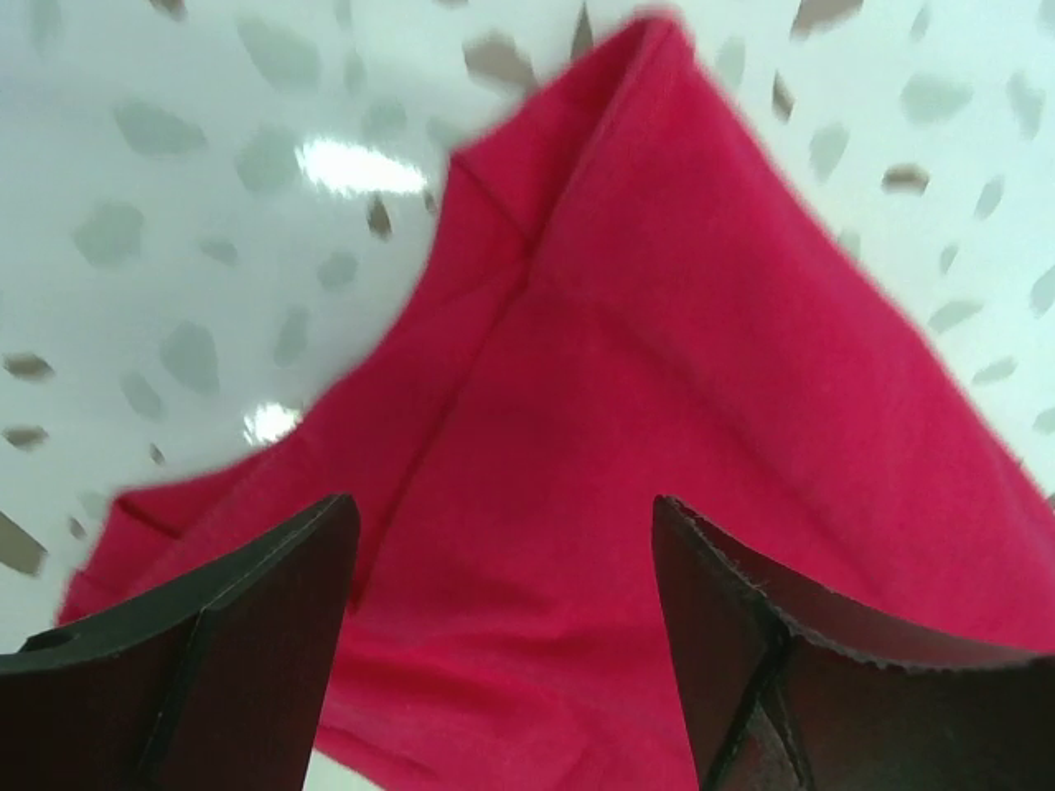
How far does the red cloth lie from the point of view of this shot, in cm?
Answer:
18.5
